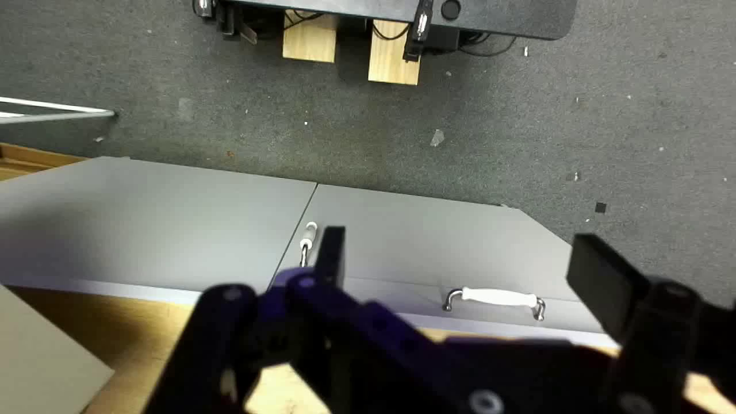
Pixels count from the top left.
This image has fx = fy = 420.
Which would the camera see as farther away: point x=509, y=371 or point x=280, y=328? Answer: point x=280, y=328
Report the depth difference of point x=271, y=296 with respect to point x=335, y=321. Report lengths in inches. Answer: 1.0 inches
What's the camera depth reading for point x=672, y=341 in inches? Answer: 3.4 inches
